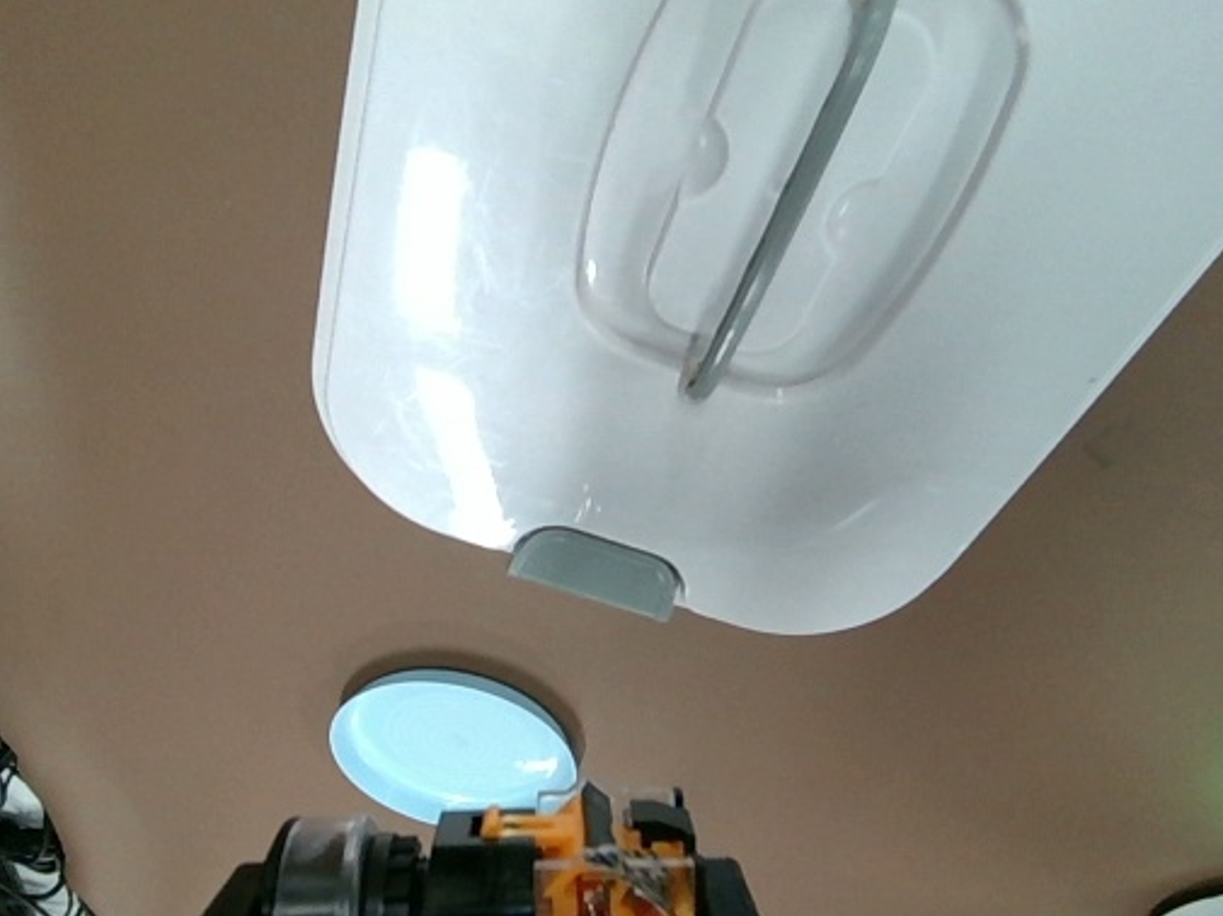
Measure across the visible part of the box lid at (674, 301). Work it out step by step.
True span: about 25.1 cm
Edges: (320, 301), (1178, 301)
Apparent span = 1178 - 320 = 858 px
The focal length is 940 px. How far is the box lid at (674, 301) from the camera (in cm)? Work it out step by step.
Distance from the camera = focal length * true span / apparent span = 940 * 25.1 / 858 = 27.5 cm
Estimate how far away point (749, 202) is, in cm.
25.7
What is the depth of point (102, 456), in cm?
56.3
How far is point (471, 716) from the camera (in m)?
0.67
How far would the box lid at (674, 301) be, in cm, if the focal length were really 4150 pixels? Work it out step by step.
Distance from the camera = focal length * true span / apparent span = 4150 * 25.1 / 858 = 121.4 cm
